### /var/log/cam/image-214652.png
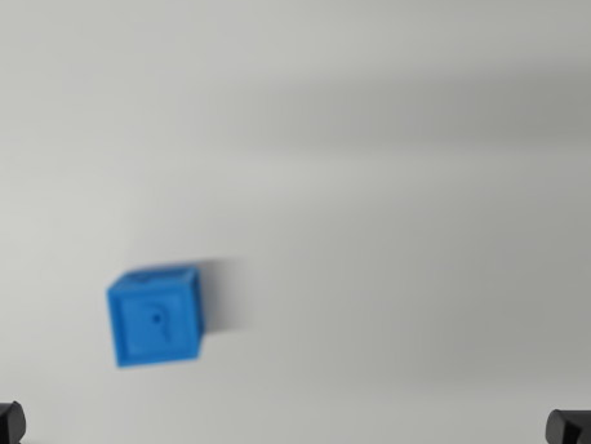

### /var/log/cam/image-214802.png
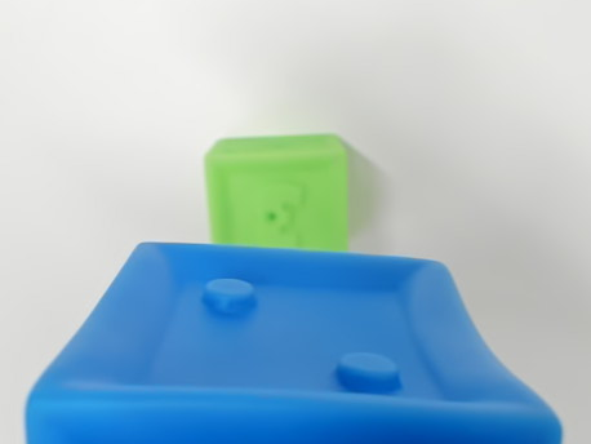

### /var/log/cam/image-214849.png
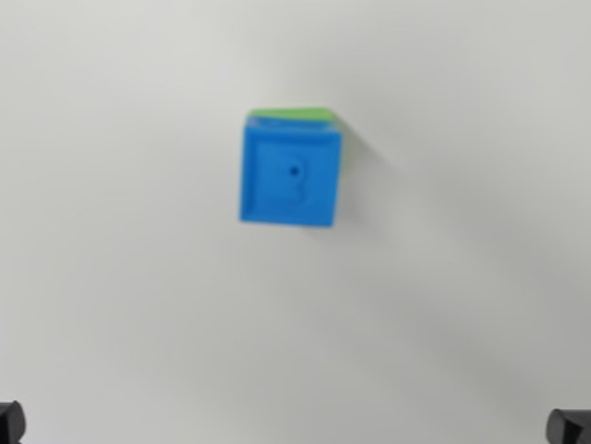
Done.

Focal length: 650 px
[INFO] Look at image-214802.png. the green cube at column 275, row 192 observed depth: 26 cm
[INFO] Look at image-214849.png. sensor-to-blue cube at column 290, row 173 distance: 36 cm
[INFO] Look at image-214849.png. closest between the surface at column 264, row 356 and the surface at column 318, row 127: the surface at column 318, row 127
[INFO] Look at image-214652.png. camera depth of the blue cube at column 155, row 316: 42 cm
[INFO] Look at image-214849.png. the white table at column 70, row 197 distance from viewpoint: 47 cm
